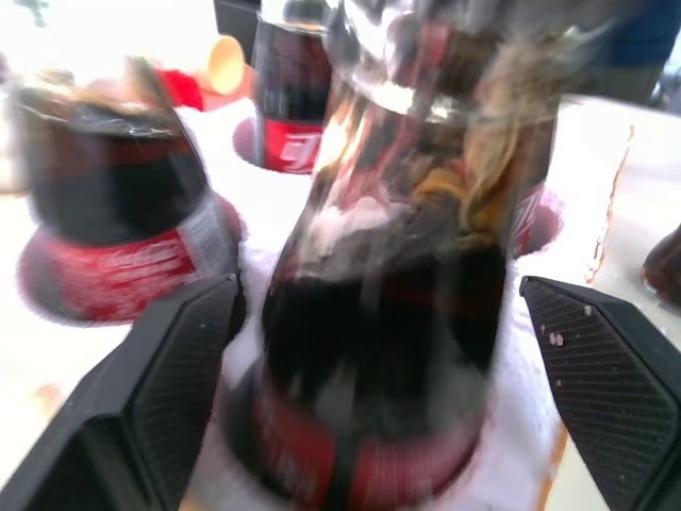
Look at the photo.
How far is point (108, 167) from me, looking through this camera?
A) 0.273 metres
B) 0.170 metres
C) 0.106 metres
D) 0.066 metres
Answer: C
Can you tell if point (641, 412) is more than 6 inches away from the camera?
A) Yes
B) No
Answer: B
